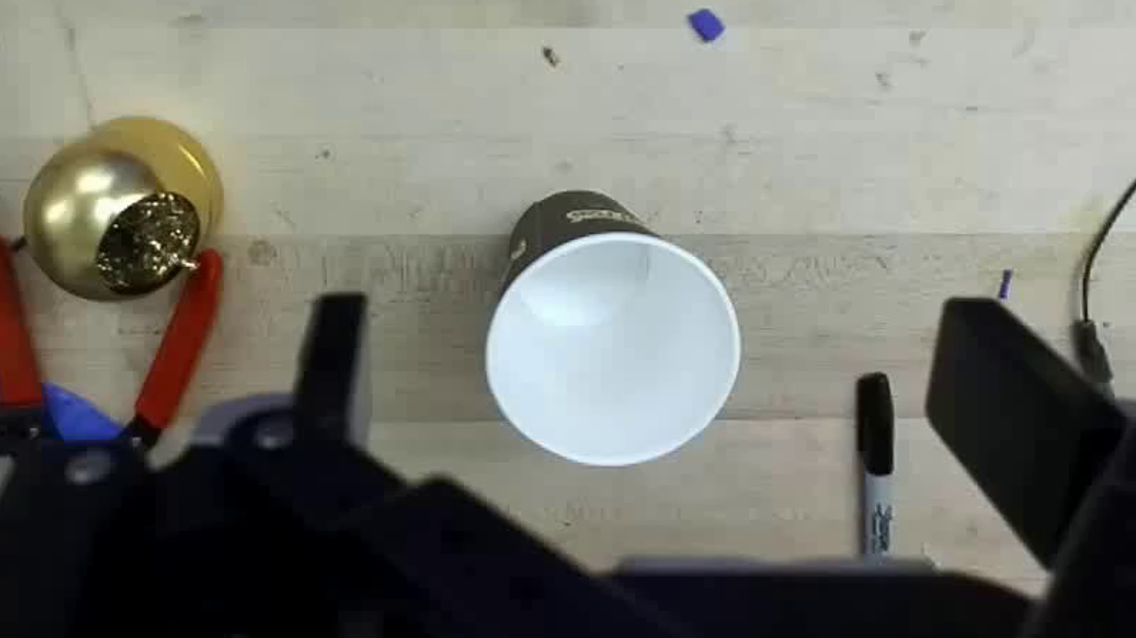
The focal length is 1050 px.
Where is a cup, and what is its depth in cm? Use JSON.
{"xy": [614, 320], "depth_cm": 46.2}
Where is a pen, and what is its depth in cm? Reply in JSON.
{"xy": [874, 384], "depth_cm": 48.4}
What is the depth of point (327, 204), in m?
0.460
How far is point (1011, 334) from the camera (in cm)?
14.1
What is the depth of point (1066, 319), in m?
0.482
